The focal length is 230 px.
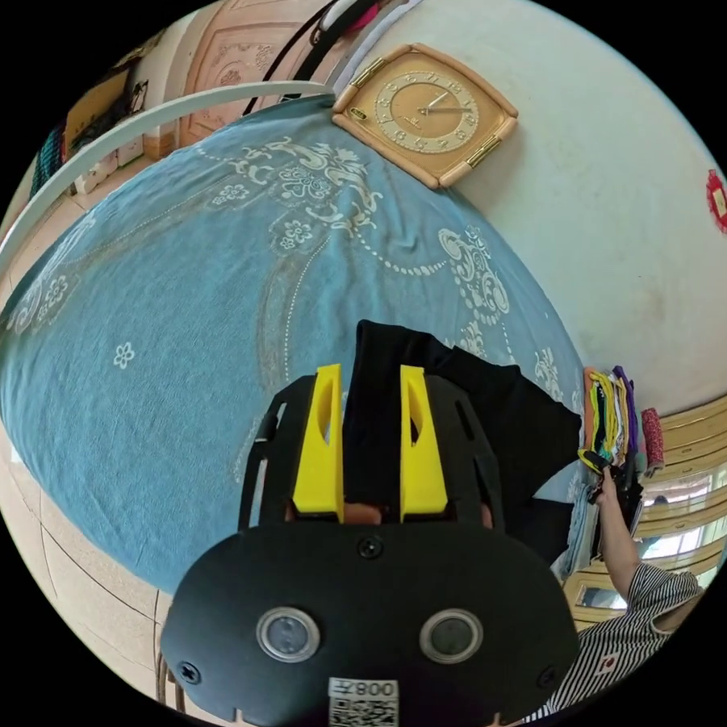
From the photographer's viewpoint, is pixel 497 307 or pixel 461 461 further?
pixel 497 307

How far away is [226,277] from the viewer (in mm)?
192

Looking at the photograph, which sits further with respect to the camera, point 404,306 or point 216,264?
point 404,306

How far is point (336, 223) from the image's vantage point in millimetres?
275

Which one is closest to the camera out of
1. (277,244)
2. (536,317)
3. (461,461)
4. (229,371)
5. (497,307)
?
(461,461)

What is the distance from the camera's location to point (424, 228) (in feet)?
1.23

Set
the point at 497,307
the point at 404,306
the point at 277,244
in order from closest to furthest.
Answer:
the point at 277,244
the point at 404,306
the point at 497,307

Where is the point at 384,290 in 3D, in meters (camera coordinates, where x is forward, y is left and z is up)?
(0.282, -0.027, 0.094)

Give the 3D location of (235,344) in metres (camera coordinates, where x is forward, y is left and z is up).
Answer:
(0.182, 0.113, 0.018)

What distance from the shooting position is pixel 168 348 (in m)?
0.15

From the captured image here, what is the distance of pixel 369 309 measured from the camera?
262 millimetres

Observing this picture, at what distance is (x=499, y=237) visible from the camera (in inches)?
22.11

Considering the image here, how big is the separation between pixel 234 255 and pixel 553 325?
2.890ft

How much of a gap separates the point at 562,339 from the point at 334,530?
968 millimetres

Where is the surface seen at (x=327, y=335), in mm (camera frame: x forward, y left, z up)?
(227, 37, 29)

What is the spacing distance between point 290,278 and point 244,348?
9.0cm

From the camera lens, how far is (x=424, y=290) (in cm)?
32.1

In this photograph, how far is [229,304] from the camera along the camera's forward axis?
188 mm

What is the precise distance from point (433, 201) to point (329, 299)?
0.41 meters

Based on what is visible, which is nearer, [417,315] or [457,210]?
[417,315]

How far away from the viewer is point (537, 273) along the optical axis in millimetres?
614

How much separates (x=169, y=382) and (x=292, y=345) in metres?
0.12

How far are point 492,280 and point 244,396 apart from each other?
0.53 meters
